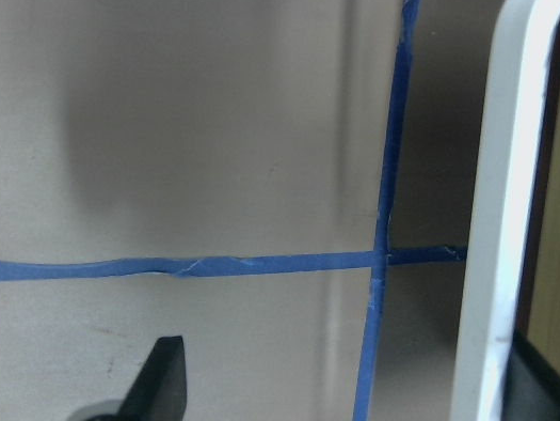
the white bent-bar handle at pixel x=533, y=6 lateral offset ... Right 5.5 centimeters
